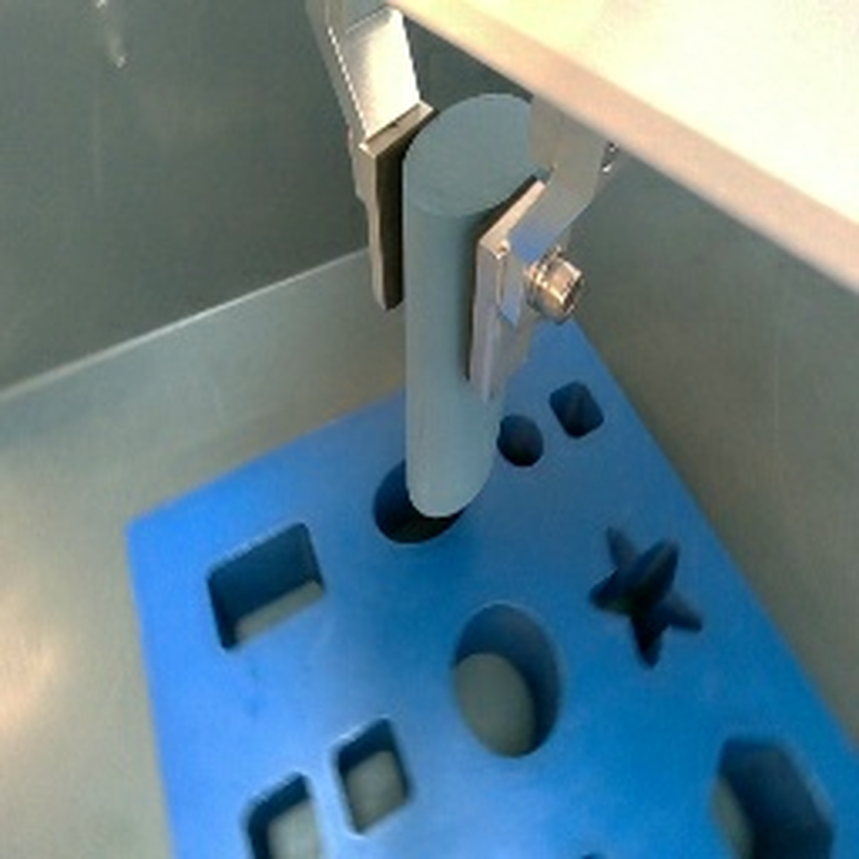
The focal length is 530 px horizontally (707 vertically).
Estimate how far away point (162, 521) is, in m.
0.219
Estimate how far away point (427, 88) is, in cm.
33.2
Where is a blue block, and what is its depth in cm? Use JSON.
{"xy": [632, 756], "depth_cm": 18.7}
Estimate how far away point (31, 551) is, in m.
0.262
